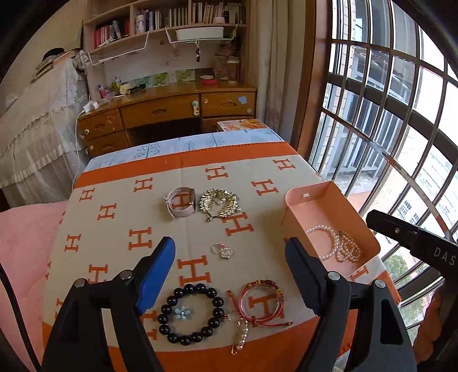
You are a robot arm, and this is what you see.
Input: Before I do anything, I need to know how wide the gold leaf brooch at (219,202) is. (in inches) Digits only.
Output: 3.0
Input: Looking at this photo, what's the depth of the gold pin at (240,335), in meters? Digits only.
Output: 0.169
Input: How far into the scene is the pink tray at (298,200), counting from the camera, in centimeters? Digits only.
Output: 32.0
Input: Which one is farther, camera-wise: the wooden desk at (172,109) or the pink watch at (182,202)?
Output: wooden desk
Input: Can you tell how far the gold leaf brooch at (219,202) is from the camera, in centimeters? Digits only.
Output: 33.3
